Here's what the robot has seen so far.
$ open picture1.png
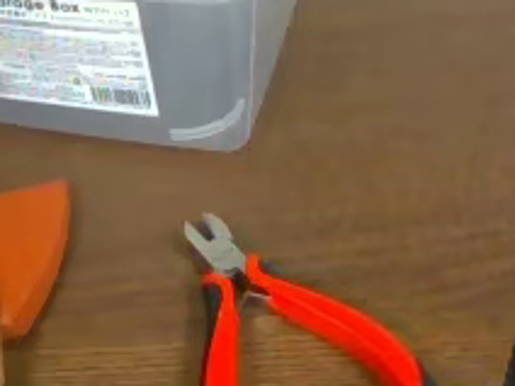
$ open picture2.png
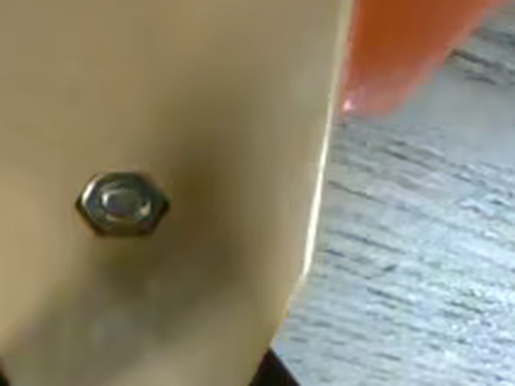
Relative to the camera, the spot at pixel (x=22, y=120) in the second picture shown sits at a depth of 6.2 cm.
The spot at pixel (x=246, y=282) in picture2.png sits 7.6 cm from the camera.
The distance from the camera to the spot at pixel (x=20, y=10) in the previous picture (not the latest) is 29.0 cm.
